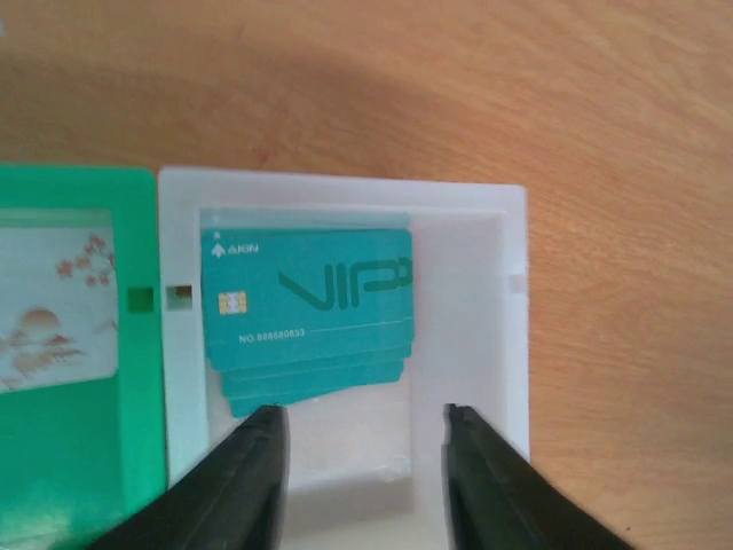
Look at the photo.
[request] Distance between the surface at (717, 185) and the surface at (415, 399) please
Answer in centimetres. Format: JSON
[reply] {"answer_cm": 26.7}
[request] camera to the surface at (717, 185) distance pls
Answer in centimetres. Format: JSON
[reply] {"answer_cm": 30.9}
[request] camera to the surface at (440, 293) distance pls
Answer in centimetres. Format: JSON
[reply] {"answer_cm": 19.4}
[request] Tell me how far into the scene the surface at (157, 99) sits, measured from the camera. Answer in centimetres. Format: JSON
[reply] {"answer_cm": 18.9}
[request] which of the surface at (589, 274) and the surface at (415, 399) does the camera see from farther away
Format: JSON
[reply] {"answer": "surface at (589, 274)"}
